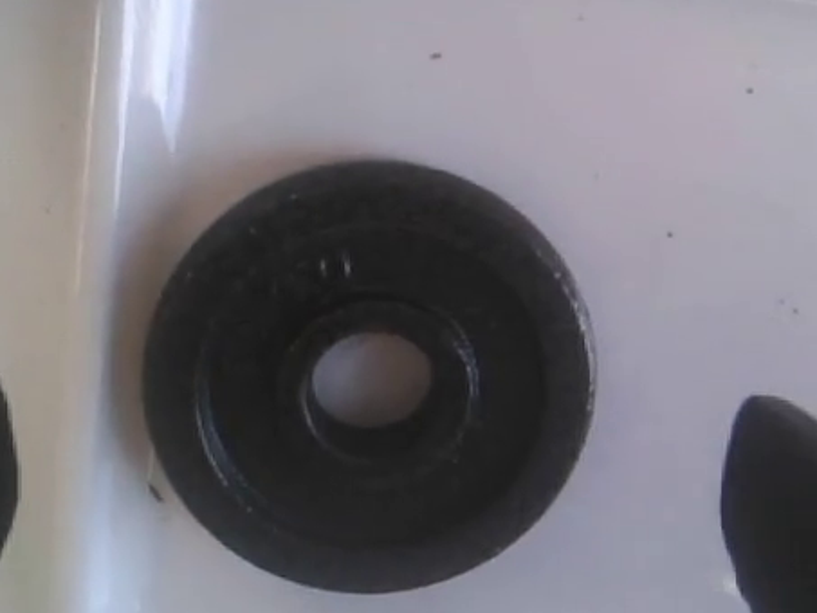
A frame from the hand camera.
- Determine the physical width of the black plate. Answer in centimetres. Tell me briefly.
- 9 cm wide.
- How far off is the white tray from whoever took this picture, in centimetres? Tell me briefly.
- Depth: 18 cm.
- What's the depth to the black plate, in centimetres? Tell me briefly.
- 19 cm.
